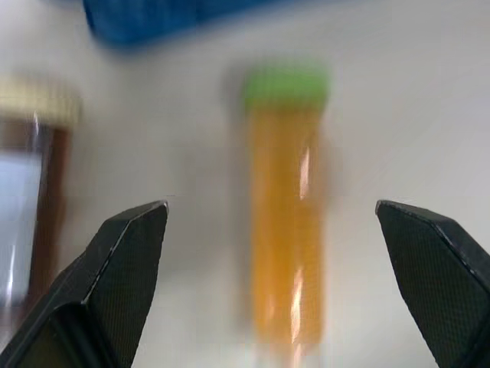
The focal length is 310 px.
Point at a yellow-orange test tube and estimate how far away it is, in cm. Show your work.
Location: (285, 96)
Edges: (252, 216), (322, 216)
Size in the image = 322 - 252 = 70 px
Physical size ≈ 3.0 cm
Distance = focal length * physical size / size in the image = 310 * 3.0 / 70 = 13.3 cm
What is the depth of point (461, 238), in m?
0.07
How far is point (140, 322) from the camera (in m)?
0.07
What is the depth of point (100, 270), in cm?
6.1
